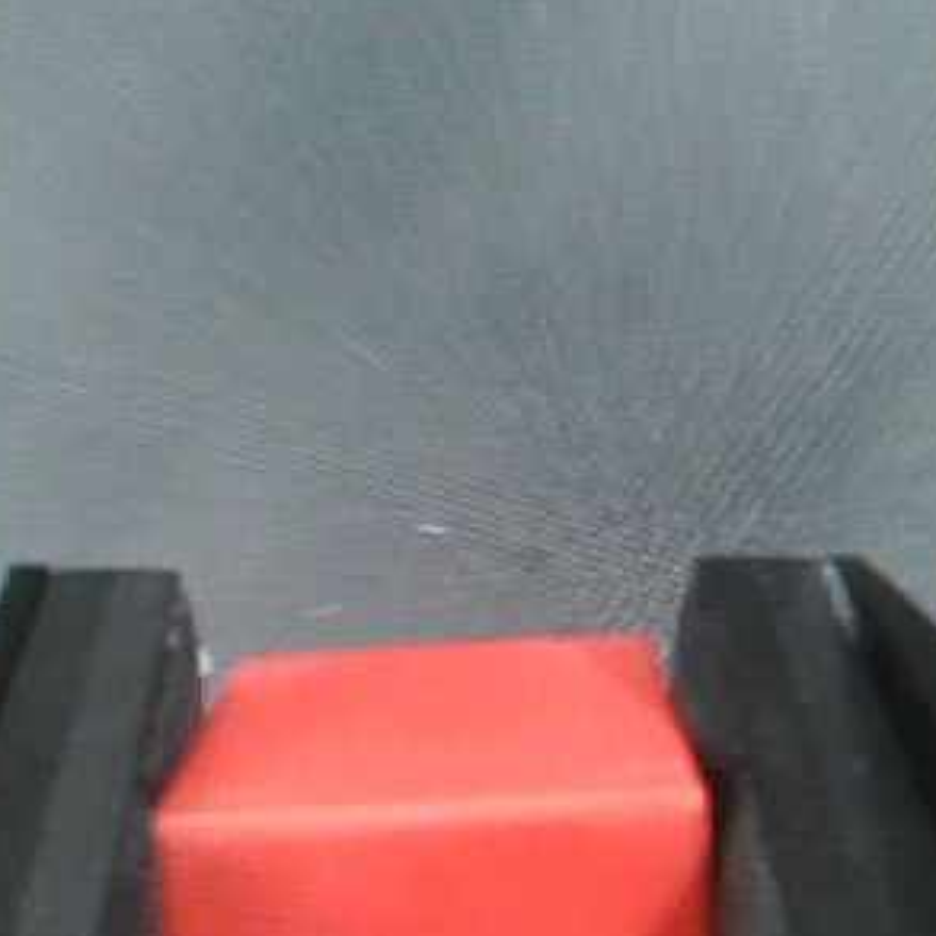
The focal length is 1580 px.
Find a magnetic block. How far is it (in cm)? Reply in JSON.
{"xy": [436, 851], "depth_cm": 9.3}
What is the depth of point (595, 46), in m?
0.262
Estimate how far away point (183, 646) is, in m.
0.105
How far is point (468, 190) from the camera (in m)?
0.256
